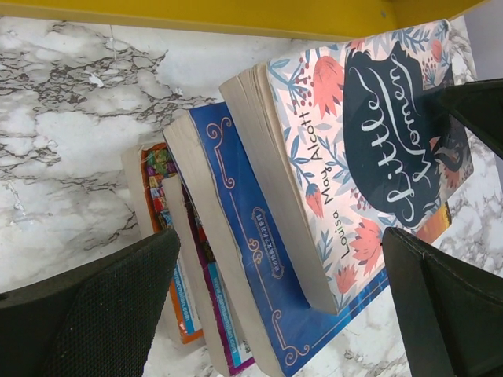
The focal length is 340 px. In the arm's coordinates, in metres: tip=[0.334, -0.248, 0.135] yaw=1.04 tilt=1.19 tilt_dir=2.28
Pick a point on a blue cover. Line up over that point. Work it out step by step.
Blue cover: at (301, 327)
Spot straight below the gripper: (251, 237)
Offset right in the picture ≈ 0.037 m
Offset up in the picture ≈ -0.047 m
Picture right, in the arm's axes = (cos(yaw), sin(yaw)) = (cos(1.04), sin(1.04)) = (0.506, 0.862)
Picture up, in the arm's axes = (-sin(yaw), cos(yaw)) = (-0.862, 0.506)
Move = offset right * picture right + offset up * picture up = 0.037 * (0.506, 0.862) + (-0.047) * (-0.862, 0.506) = (0.059, 0.008) m
Target = tip + move = (0.334, -0.248) + (0.059, 0.008) = (0.393, -0.240) m
Length of the move = sqrt(0.059^2 + 0.008^2) = 0.060 m
Lined up already (within 0.02 m)? 0.060 >= 0.02, so no
